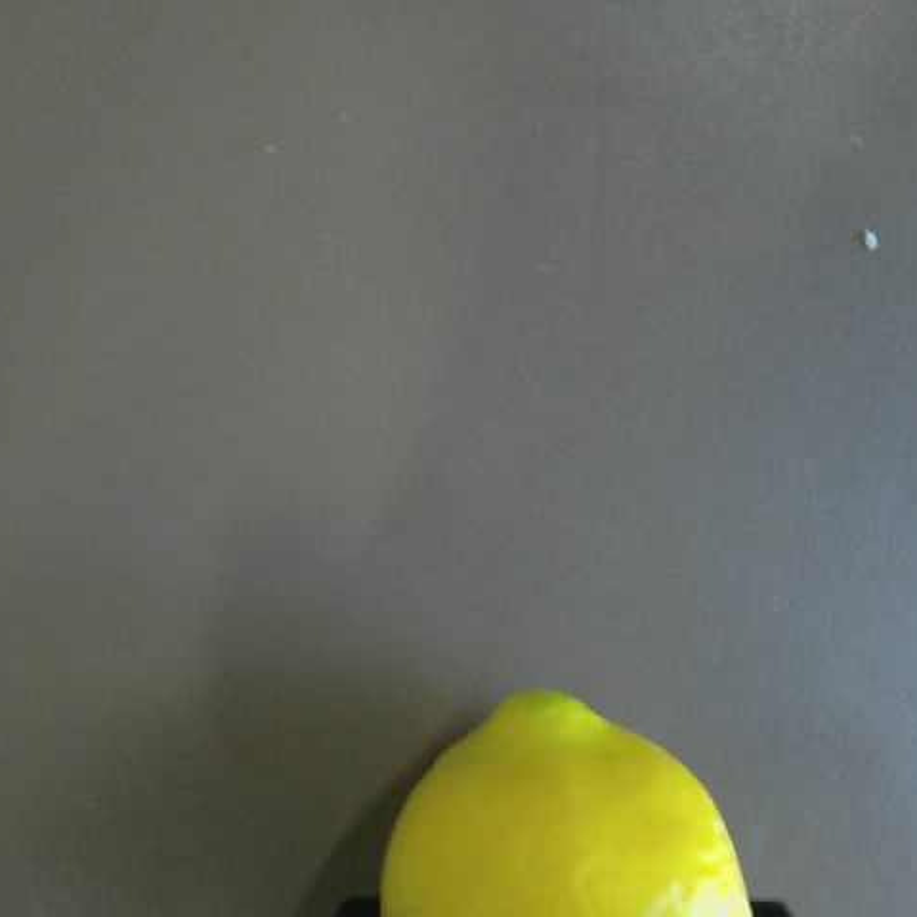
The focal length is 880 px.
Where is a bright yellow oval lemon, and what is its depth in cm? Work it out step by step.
Pixel: (553, 812)
Endpoints: (407, 804), (713, 804)
Size in pixels = 713 − 407 = 306 px
True size ≈ 4.9 cm
Depth = focal length × true size / size in pixels = 880 × 4.9 / 306 = 14.1 cm
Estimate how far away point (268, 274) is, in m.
0.172
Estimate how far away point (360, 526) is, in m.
0.175
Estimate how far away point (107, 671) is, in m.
0.174
